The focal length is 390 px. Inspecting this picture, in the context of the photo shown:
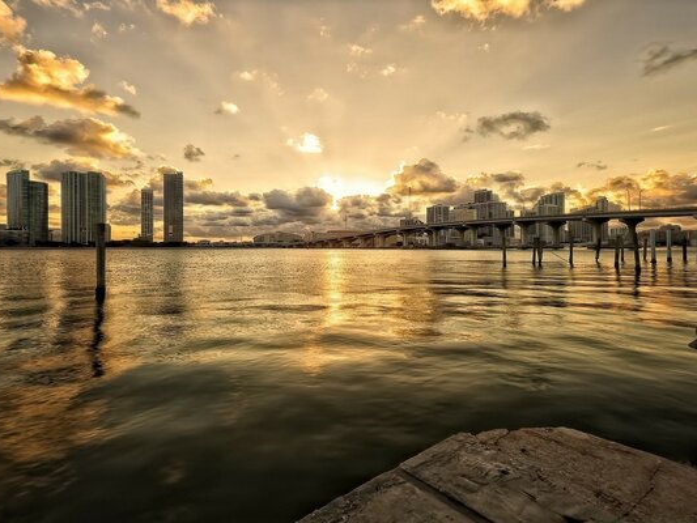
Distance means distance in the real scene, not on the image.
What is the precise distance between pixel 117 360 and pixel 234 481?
27.0 ft

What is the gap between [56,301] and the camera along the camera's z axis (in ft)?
79.9

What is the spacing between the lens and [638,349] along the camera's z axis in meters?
11.9

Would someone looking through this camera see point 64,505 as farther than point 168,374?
No

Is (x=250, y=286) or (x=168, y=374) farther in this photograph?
(x=250, y=286)

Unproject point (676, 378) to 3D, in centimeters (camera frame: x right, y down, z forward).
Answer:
(742, 266, 911)

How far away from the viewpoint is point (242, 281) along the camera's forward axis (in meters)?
40.5

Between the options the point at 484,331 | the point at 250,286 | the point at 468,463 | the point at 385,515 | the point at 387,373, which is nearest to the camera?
the point at 385,515

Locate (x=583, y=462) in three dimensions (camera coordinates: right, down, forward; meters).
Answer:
(2.68, 2.30, 4.56)

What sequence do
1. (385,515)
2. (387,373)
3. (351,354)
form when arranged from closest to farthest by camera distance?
(385,515)
(387,373)
(351,354)

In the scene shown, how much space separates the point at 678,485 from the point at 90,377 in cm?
1135

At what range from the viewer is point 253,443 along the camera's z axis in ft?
20.2

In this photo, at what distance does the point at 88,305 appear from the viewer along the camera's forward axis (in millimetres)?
22782

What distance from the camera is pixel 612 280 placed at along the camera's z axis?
128 feet

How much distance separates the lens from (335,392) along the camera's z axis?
8391 mm

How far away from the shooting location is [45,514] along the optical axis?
4389mm

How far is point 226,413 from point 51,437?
2817 mm

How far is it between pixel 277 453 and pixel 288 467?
501mm

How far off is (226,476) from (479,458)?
3.26 meters

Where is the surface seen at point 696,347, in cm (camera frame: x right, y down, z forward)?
(1037, 257, 1204)

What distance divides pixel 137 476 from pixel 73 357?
332 inches

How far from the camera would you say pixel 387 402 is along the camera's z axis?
7.79 meters

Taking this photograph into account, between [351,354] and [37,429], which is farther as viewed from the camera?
[351,354]
